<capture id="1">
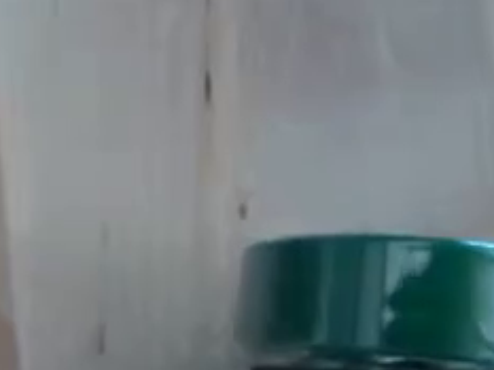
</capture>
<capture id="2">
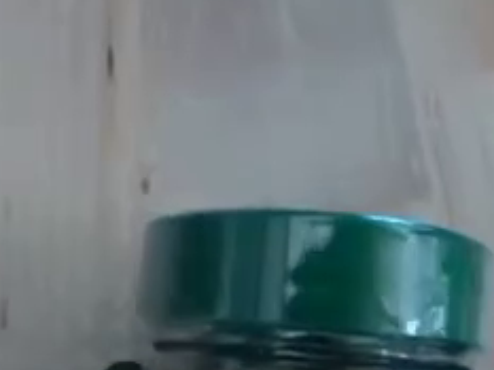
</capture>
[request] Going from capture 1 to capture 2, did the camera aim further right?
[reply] Yes.
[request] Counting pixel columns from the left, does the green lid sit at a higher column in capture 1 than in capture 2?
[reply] Yes.
